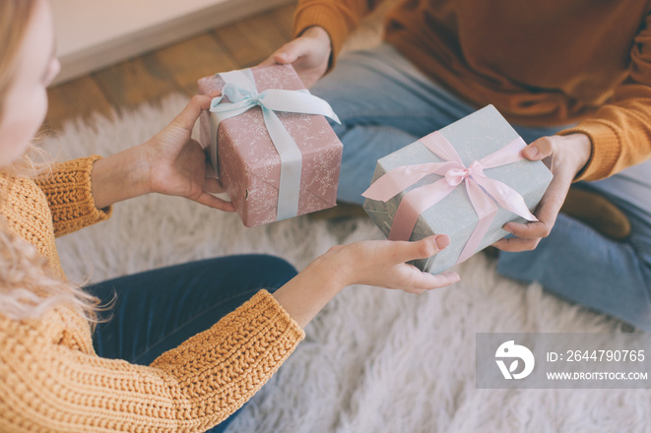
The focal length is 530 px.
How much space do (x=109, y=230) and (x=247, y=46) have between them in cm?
76

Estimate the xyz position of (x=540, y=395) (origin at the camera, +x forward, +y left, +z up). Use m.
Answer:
(1.19, -0.48, -0.40)

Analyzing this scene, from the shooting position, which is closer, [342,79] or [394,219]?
[394,219]

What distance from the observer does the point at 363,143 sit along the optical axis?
1.17 metres

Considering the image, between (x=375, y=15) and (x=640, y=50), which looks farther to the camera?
(x=375, y=15)

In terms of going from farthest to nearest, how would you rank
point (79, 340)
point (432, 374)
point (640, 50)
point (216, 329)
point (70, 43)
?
point (70, 43)
point (432, 374)
point (640, 50)
point (216, 329)
point (79, 340)

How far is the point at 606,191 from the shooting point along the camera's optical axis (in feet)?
3.84

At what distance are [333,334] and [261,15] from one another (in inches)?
44.6

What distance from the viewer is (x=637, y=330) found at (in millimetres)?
1281

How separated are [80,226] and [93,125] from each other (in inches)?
27.0

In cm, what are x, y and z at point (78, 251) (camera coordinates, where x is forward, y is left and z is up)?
(129, 60, -8)

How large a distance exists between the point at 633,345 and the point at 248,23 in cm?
146

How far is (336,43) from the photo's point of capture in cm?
116

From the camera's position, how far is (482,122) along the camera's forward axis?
881mm

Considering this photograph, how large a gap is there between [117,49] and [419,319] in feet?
3.93

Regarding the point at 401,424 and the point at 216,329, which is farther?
the point at 401,424

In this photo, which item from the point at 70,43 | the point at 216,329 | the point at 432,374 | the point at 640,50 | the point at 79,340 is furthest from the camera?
the point at 70,43

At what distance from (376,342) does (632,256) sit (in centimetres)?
59

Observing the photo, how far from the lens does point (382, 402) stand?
117cm

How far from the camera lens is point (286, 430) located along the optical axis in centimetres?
112

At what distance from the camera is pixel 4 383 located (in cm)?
54

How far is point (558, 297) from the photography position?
132 cm

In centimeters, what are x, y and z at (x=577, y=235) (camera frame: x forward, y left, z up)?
(118, -55, -4)
